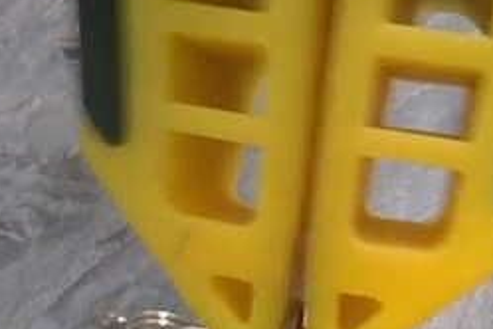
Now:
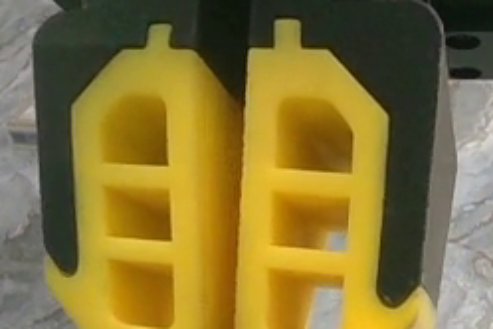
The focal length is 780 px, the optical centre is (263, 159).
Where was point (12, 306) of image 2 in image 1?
[75, 226]
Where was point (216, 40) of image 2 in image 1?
moved
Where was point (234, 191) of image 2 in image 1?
moved
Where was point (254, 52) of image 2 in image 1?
moved
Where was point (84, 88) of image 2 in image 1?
moved
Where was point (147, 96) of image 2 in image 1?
moved
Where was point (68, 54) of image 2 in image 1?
moved
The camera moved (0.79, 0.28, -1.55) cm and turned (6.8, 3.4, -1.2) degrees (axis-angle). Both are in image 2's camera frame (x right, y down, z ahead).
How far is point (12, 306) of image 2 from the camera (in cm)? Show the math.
Match in image 1: (75, 226)
Lens distortion: small
Without the rotation = (75, 226) rotated by (-6.8, -3.4, 1.2) degrees = (19, 318)
Shift in y = 318 - 306 = 12 px
Pixels from centre = 318 - 159 = 159 px
Depth = (focal length × move down - pixels from centre × move ahead) / shift = (780 × 0.28 - 159 × (-1.55)) / 12 = (218.4 - (-246.45)) / 12 = 464.85 / 12 = 38.7 cm
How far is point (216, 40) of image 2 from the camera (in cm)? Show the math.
Match in image 1: it moved, so can't triangulate
Estimated depth ≈ 11.4 cm
